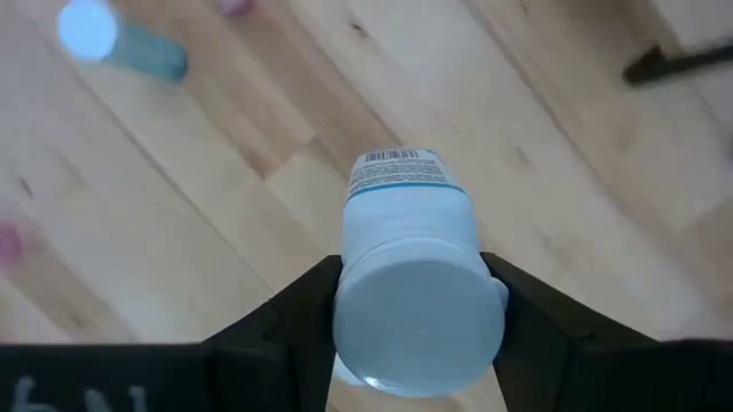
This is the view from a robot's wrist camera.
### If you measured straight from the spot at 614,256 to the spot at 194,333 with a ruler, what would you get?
27.7 cm

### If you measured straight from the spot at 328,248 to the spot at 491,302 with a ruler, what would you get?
16.5 cm

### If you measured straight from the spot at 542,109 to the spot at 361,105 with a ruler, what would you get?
10.6 cm

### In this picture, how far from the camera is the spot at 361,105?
21.7 cm

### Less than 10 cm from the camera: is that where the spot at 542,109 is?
no

